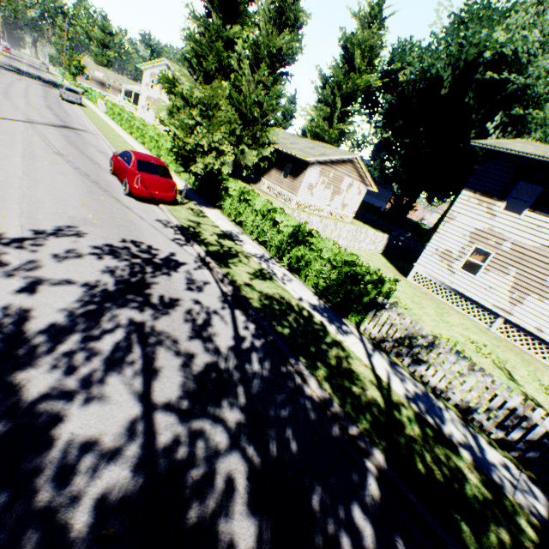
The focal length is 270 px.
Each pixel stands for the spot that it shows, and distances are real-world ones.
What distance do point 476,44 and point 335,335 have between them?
1215 inches

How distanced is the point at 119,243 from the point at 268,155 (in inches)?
875

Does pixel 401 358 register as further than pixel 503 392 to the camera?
Yes

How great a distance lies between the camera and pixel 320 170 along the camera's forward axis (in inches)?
1030

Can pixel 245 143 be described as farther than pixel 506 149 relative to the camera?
Yes

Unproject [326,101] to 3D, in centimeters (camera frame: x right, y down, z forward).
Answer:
(588, -1960, 3112)

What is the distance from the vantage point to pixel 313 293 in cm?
965

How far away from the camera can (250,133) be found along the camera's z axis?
25.1m

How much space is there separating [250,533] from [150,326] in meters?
3.68

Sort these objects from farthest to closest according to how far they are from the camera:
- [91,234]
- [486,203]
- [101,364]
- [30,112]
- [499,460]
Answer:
[30,112] → [486,203] → [91,234] → [499,460] → [101,364]

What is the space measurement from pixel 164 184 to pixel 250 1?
32670 millimetres

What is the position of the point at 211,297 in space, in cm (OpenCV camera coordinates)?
(-165, 59, 716)

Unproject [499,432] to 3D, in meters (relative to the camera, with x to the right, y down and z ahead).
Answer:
(5.05, 3.55, 6.15)

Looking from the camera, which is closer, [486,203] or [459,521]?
[459,521]

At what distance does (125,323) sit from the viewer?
520 cm

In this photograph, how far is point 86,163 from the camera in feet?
44.2

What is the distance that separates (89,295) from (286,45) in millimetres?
27006

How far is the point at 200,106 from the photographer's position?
1091 centimetres

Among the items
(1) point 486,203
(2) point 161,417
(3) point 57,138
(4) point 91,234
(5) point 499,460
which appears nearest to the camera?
(2) point 161,417

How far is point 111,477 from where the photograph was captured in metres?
3.09

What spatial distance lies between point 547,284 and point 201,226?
16.1 metres

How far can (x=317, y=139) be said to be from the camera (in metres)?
31.2

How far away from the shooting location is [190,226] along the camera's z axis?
35.7 ft
